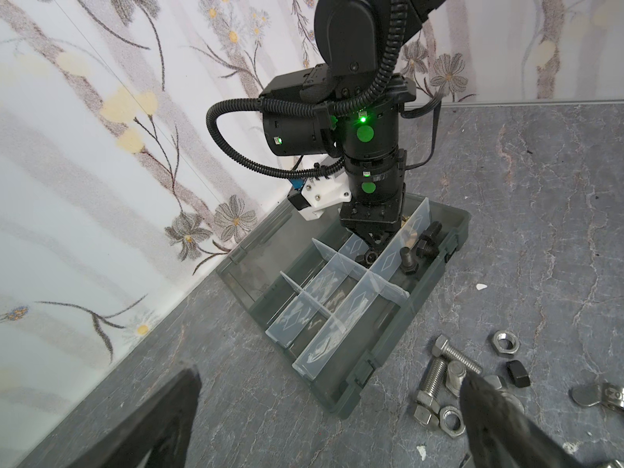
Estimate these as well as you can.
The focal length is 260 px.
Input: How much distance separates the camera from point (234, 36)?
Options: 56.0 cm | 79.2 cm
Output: 56.0 cm
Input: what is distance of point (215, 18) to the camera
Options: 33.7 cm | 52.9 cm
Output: 52.9 cm
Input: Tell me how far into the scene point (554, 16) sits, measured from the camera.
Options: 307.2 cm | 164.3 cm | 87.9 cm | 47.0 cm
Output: 47.0 cm
